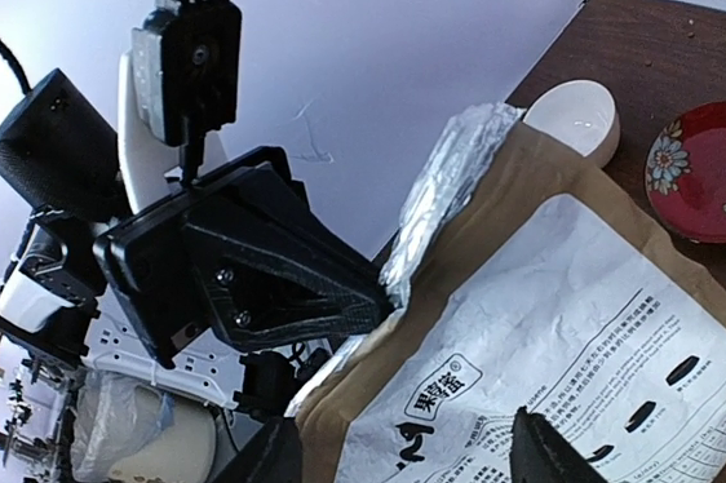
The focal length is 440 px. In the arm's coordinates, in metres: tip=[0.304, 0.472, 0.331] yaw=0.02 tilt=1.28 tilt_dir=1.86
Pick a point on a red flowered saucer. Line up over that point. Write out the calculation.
Red flowered saucer: at (722, 164)
Spot straight below the gripper: (662, 472)
Error right in the picture: about 0.153 m
Error up in the picture: about 0.234 m
Picture right, in the arm's axes = (cos(yaw), sin(yaw)) = (cos(0.02), sin(0.02)) = (1.000, 0.020)
Picture up, in the arm's axes = (-sin(yaw), cos(yaw)) = (-0.020, 1.000)
Move = error right * picture right + error up * picture up = 0.153 * (1.000, 0.020) + 0.234 * (-0.020, 1.000) = (0.148, 0.237) m
New position = tip + move = (0.304, 0.472) + (0.148, 0.237) = (0.452, 0.709) m
Distance to move = sqrt(0.148^2 + 0.237^2) = 0.279 m
Lined up before the move (within 0.02 m)? 0.279 >= 0.02, so no
